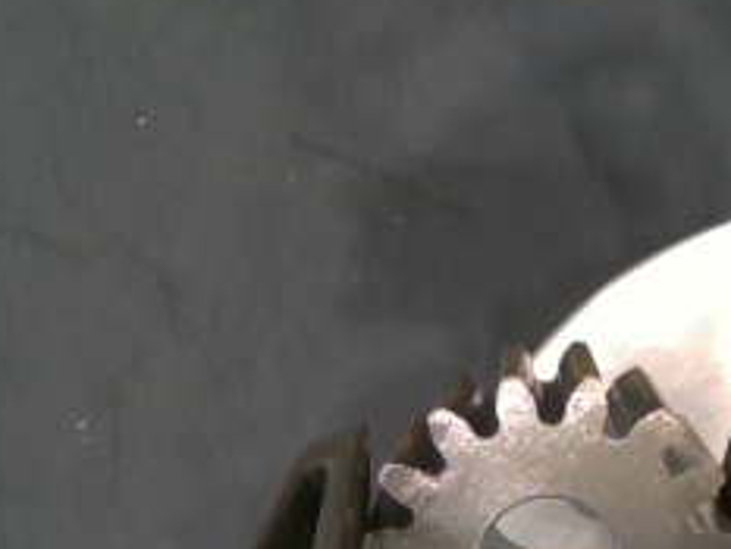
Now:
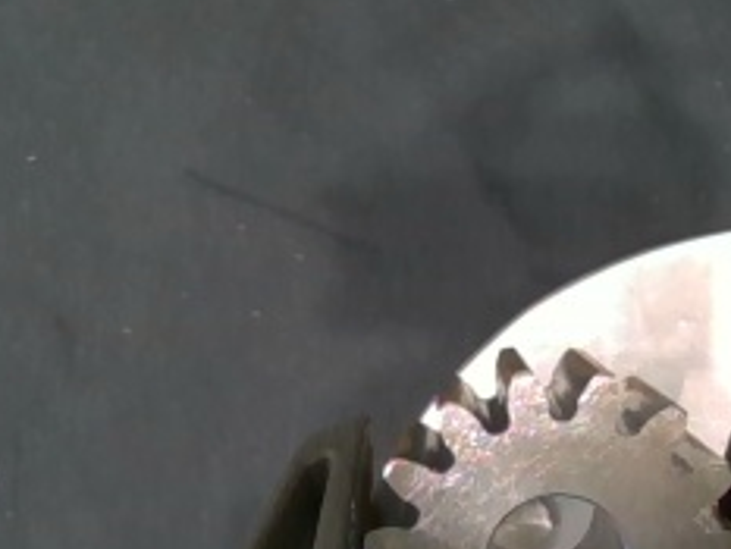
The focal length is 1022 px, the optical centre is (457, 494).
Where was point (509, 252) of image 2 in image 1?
[605, 217]
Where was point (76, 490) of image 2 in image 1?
[175, 447]
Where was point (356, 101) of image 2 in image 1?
[459, 68]
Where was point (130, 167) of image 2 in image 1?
[237, 131]
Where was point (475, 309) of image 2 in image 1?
[571, 273]
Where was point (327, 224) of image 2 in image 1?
[428, 188]
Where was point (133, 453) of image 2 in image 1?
[231, 411]
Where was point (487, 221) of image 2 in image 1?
[584, 186]
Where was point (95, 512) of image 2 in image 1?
[192, 469]
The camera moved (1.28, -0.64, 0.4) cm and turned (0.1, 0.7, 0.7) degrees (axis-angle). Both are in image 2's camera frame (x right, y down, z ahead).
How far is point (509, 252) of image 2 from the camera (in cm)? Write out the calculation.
Same point in image 1: (605, 217)
Lens distortion: small
Corrected for the turn = (605, 217) rotated by (-0.1, -0.7, -0.7) degrees = (589, 218)
Shift in x = 589 − 509 = 80 px
Pixels from centre = 589 − 457 = 132 px
Depth = (focal length × move right − pixels from centre × move ahead) / shift = (1022 × 1.28 − 132 × 0.4) / 80 = (1308.16 − 52.8) / 80 = 1255.36 / 80 = 15.7 cm
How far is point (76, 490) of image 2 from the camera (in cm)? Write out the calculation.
Same point in image 1: (175, 447)
Lens distortion: small
Corrected for the turn = (175, 447) rotated by (-0.1, -0.7, -0.7) degrees = (161, 452)
Shift in x = 161 − 76 = 85 px
Pixels from centre = 161 − 457 = -296 px
Depth = (focal length × move right − pixels from centre × move ahead) / shift = (1022 × 1.28 − (-296) × 0.4) / 85 = (1308.16 − (-118.4)) / 85 = 1426.56 / 85 = 16.8 cm
